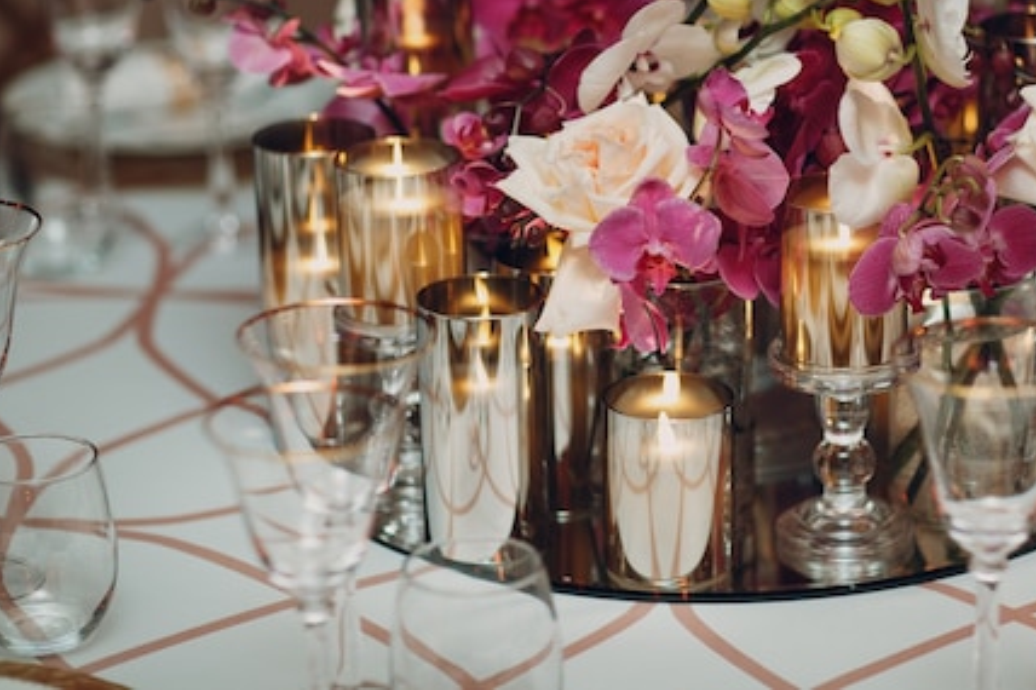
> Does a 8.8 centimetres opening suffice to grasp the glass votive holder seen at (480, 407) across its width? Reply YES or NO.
YES.
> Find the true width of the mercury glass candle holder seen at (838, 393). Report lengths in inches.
2.4 inches.
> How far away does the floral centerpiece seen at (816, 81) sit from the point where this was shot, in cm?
165.6 centimetres.
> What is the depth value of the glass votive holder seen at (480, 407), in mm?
1618 millimetres.
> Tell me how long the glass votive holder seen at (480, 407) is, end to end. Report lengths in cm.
12.5 centimetres.
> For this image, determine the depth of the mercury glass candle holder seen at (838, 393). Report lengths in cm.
163.0 centimetres.
